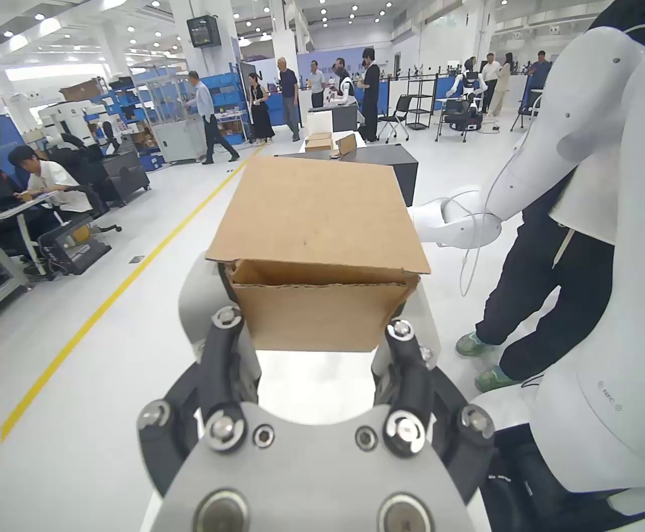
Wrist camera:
How far would I have to move to get from the surface at (554, 429) to the carton at (315, 236) in a straight line? A rough figure will do.
My estimate is 0.5 m.
Give me the depth of the carton at (315, 236). A rough figure will do.
0.1 m, roughly.
Determine whether the surface at (554, 429) is positioned at a distance of less than 0.15 m from the camera.
No.
Depth to the surface at (63, 289), please. A rough figure will do.
Roughly 2.1 m.
Would you say the surface at (280, 255) or the surface at (122, 44) is farther from the camera?
That's the surface at (122, 44).
How far away from the viewer does the surface at (76, 71) sit? A rough figure will do.
About 5.1 m from the camera.
How far is the surface at (122, 44) away from the surface at (113, 172)? A rough figure will do.
Around 4.7 m, point to point.
Next, the distance between the surface at (63, 289) and the surface at (76, 71). A rough figure will do.
Looks like 6.7 m.
